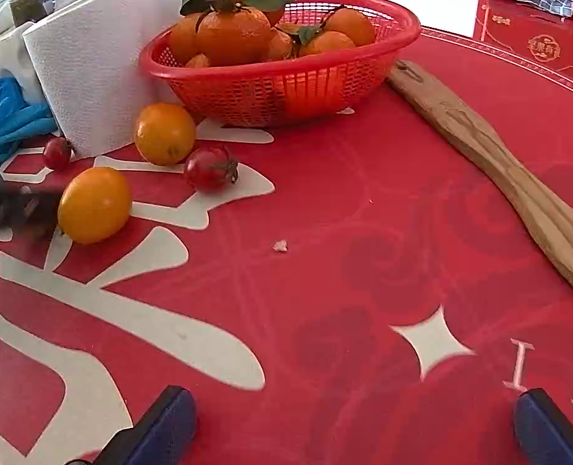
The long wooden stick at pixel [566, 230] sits 5 inches from the camera.
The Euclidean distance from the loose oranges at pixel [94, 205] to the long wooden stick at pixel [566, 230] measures 7 inches.
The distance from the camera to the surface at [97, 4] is 6 inches.
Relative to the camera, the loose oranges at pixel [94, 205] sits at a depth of 6 inches.
